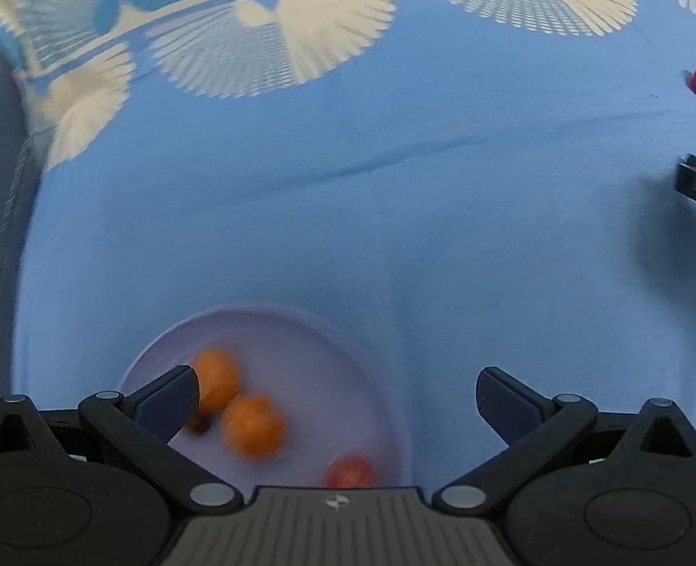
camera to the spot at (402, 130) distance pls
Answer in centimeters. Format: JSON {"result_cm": 32.0}
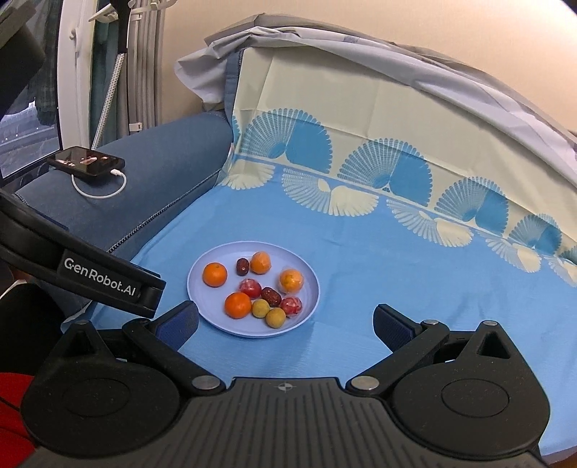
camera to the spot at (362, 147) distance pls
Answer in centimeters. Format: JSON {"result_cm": 70.6}
